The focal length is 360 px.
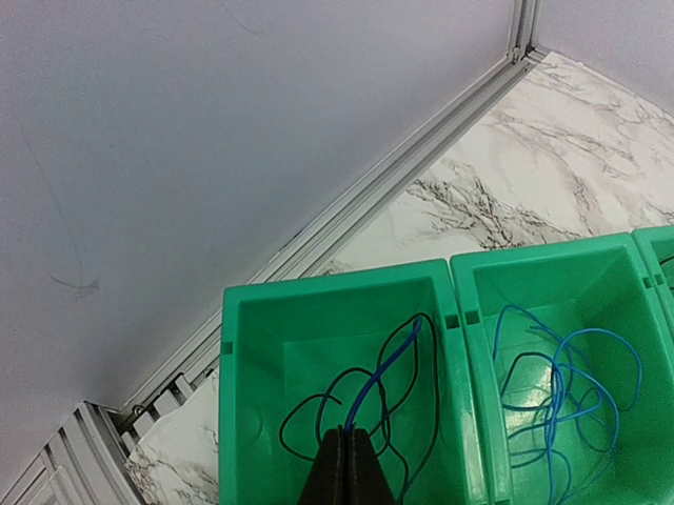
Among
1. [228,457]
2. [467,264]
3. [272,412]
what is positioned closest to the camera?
[228,457]

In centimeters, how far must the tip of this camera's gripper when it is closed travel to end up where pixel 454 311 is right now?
9.1

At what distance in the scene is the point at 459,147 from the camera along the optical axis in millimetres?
321

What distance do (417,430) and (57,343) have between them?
263 mm

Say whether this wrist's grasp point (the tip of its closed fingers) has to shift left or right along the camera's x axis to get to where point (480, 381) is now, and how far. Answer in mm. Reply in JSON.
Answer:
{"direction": "right", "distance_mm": 60}

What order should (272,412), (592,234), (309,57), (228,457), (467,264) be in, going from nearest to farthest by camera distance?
(228,457) < (467,264) < (272,412) < (309,57) < (592,234)

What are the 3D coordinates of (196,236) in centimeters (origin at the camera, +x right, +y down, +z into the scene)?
(-11.1, -1.8, 25.3)

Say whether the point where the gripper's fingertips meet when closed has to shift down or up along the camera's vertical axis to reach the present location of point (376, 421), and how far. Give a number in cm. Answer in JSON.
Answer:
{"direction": "down", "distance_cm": 5.1}

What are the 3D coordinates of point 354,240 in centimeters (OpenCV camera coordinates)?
(0.9, -1.5, 28.5)

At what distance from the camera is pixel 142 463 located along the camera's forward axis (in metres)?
0.215

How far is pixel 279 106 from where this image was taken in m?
0.242

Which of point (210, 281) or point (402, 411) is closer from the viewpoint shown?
point (402, 411)

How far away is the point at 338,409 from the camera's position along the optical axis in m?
0.220

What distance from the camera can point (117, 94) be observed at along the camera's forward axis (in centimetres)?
15.2

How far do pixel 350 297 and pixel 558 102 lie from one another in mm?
361

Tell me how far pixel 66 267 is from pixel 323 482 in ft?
0.700

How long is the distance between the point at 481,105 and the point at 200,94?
0.310 m

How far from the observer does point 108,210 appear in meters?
0.187

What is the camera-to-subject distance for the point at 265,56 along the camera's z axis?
8.14 inches

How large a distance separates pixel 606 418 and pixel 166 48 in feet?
1.180

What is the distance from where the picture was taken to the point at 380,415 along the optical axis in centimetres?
21.5

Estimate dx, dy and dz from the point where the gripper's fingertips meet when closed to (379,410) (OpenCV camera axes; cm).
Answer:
(2.3, 4.5, 12.4)

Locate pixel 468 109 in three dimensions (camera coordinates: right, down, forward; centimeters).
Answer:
(14.2, -17.1, 36.6)

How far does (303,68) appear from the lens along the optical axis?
234 mm

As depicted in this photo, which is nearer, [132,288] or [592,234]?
[132,288]

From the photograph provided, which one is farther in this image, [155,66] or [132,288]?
[132,288]

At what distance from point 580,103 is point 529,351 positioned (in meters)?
0.322
